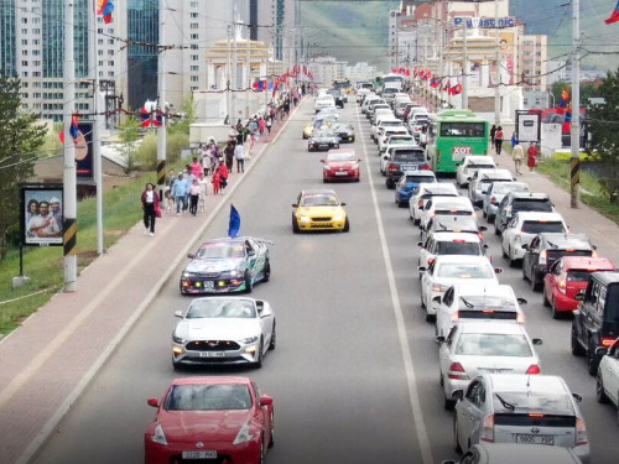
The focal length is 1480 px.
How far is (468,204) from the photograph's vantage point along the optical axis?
145ft

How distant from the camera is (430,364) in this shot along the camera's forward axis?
27.0m

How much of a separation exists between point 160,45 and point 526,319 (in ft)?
69.2

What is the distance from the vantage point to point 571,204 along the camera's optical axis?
53.2 metres

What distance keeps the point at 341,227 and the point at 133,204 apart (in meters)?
13.2

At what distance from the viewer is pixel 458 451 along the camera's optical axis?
20064mm

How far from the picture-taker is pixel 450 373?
883 inches

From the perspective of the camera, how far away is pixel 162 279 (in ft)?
121

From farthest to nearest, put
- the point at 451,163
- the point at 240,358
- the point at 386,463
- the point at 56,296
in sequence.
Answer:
the point at 451,163
the point at 56,296
the point at 240,358
the point at 386,463

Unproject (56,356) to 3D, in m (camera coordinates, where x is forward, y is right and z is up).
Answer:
(27.31, -4.66, -2.30)

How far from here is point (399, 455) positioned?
20019 millimetres

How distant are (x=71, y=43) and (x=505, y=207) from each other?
15.2 metres

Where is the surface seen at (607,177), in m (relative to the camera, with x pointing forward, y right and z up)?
(64.94, 13.05, 2.39)

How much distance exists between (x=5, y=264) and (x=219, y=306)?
3366cm

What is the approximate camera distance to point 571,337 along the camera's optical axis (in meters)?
28.7

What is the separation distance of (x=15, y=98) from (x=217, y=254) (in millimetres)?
41149

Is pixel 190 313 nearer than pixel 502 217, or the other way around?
pixel 190 313

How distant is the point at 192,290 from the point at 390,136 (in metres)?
40.3

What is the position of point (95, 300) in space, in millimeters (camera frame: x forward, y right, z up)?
(34128, -4911, -1566)

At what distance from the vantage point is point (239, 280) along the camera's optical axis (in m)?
34.5

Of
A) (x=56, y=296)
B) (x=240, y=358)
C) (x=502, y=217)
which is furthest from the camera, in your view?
(x=502, y=217)

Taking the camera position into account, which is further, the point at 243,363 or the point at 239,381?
the point at 243,363

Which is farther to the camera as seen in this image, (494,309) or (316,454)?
(494,309)
